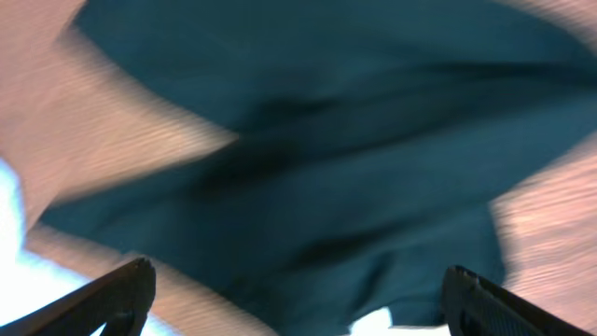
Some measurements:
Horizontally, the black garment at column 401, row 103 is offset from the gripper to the right.
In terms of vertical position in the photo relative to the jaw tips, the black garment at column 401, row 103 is further up.
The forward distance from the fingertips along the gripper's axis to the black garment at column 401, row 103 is 0.205 metres.
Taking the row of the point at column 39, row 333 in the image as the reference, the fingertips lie above it.
